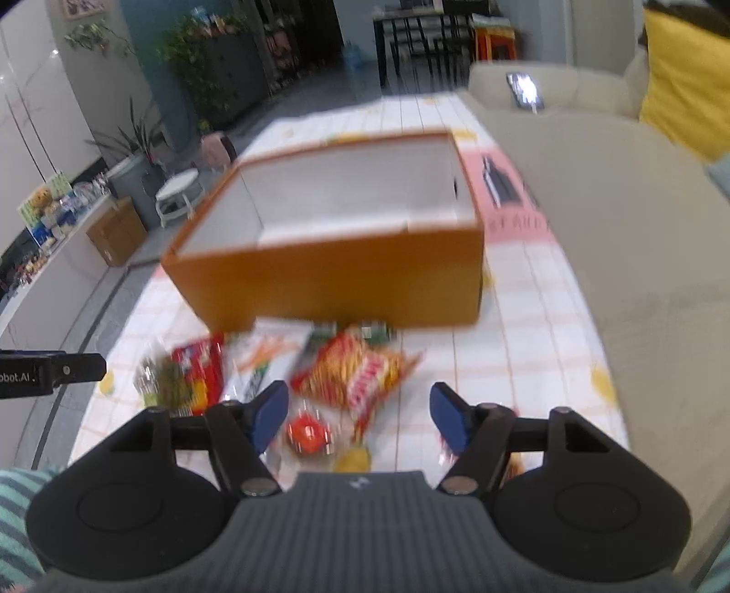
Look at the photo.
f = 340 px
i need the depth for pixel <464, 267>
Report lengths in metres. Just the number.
0.26
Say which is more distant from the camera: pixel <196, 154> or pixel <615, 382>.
pixel <196, 154>
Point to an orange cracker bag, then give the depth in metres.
<361, 370>, 0.25 m
